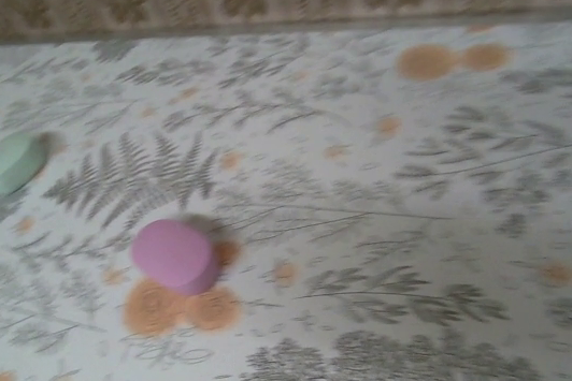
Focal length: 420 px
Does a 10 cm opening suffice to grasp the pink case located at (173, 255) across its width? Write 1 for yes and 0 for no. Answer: 1
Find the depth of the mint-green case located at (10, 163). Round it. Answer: approx. 35 cm
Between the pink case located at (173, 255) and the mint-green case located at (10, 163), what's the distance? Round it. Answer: approx. 20 cm
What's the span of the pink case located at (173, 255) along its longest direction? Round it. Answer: approx. 6 cm
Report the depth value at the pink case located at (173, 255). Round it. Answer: approx. 26 cm
